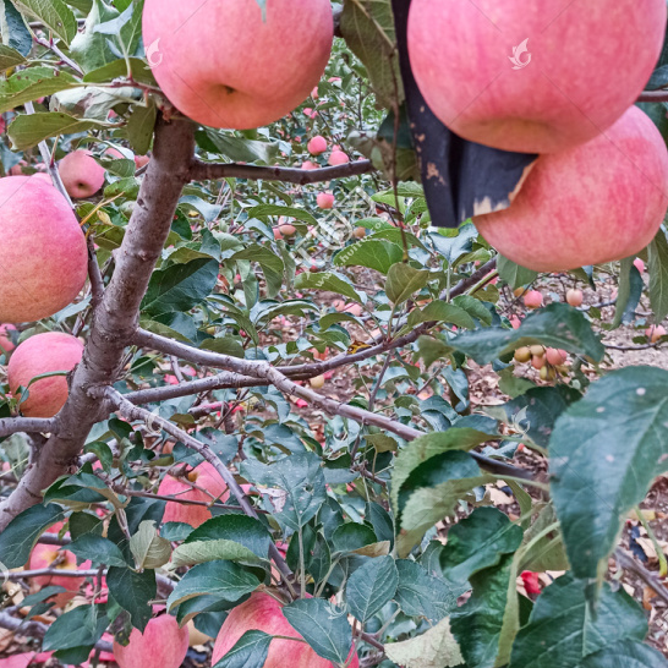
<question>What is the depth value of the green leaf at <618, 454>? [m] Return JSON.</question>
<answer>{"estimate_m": 0.228}</answer>
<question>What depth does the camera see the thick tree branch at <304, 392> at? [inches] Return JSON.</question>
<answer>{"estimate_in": 16.0}</answer>
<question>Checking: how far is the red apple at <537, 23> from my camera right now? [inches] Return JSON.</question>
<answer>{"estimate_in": 9.6}</answer>
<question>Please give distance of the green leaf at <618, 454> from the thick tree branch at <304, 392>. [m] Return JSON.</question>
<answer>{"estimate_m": 0.204}</answer>
